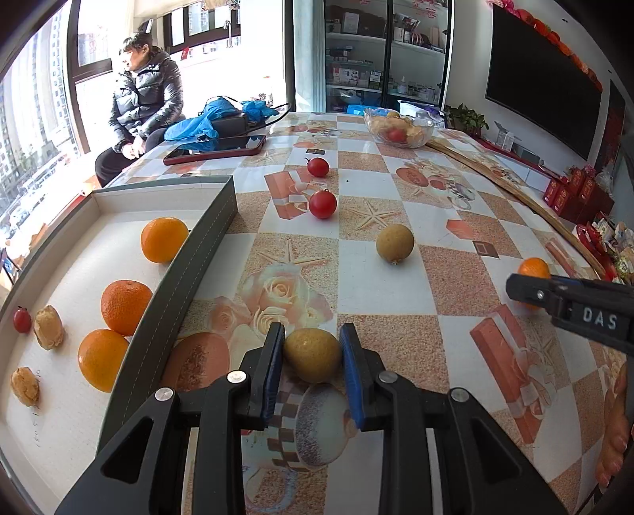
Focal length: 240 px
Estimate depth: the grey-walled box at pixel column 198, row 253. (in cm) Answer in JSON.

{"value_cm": 14.3}

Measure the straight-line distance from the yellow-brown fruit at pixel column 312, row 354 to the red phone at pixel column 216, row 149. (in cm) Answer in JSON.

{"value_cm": 33.6}

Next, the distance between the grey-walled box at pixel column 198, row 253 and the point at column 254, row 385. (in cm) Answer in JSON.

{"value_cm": 10.0}

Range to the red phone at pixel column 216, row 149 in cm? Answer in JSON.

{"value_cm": 31.3}

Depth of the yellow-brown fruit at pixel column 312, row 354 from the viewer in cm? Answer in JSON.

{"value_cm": 10.0}

